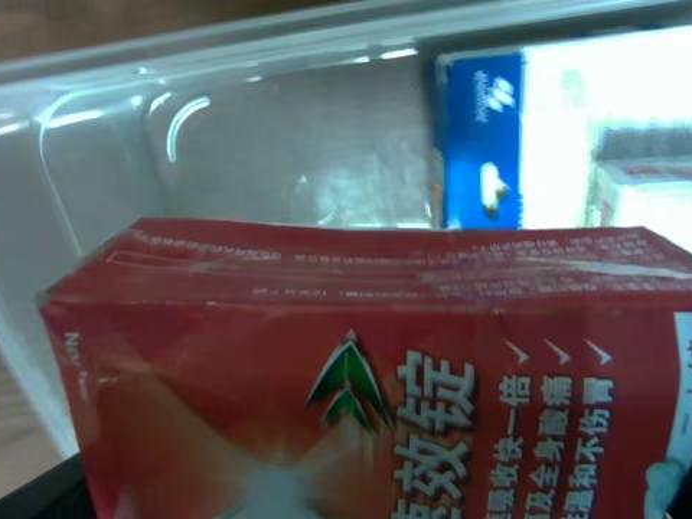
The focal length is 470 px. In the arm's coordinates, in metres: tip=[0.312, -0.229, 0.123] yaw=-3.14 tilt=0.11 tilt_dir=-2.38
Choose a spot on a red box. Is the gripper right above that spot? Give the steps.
Red box: pixel (320, 374)
Going straight down, the gripper lands at: (353, 228)
Error right in the image ≈ -0.008 m
Error up in the image ≈ 0.034 m (measured parallel to the ground, though from here the point appears below the landing spot)
Image right, in the arm's axes = (cos(yaw), sin(yaw)) = (cos(-3.14), sin(-3.14)) = (-1.000, -0.002)
Image up, in the arm's axes = (-sin(yaw), cos(yaw)) = (0.002, -1.000)
Move = error right × image right + error up × image up = -0.008 × (-1.000, -0.002) + 0.034 × (0.002, -1.000) = (0.008, -0.034) m
Target = tip + move = (0.312, -0.229) + (0.008, -0.034) = (0.320, -0.263) m
Distance to move = √(0.008² + (-0.034)²) = 0.035 m
Lined up (within 0.02 m)? 0.035 ≥ 0.02, so no
